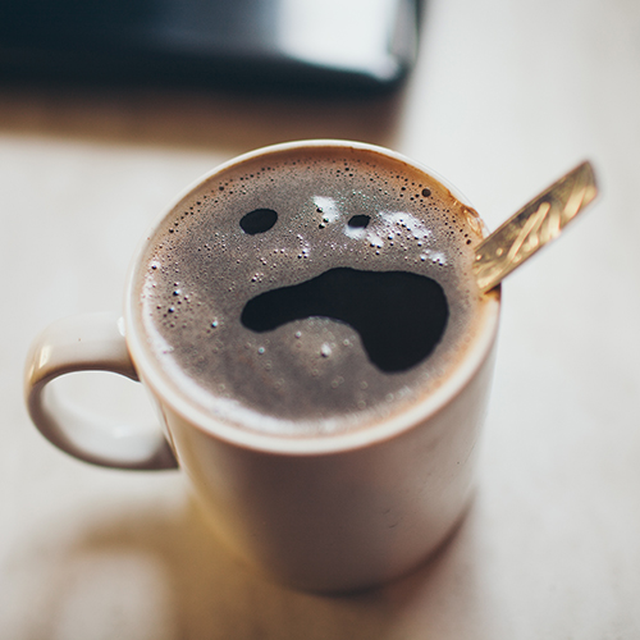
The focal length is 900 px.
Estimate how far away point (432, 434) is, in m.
0.191
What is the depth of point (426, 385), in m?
0.197
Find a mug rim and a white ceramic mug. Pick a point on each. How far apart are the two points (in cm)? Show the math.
Mug rim: at (301, 442), depth ≈ 18.6 cm
White ceramic mug: at (275, 475), depth ≈ 19.0 cm
Offset in the image plane ≈ 0.9 cm
Depth offset = 19.0 - 18.6 = 0.4 cm
Distance = √(offset in the image plane² + depth offset²) = √(0.9² + 0.4²) = 1.0 cm
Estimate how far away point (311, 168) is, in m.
0.238
